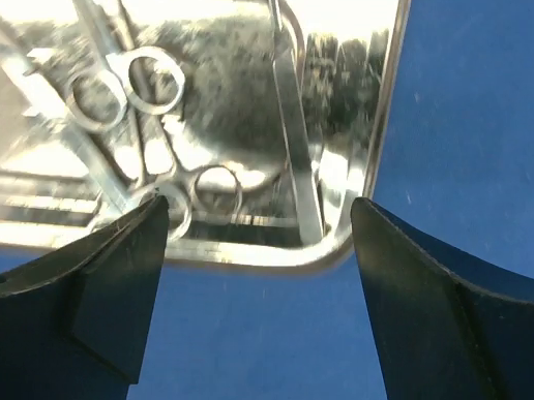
<question>To get my fingers lined up with the tray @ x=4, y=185, which way and how far do I move sideways in inches?</question>
<answer>left 4.9 in</answer>
<question>What is the depth gap between the gripper fingertips and the tray, along the approach direction only in inches?</question>
<answer>1.3 in</answer>
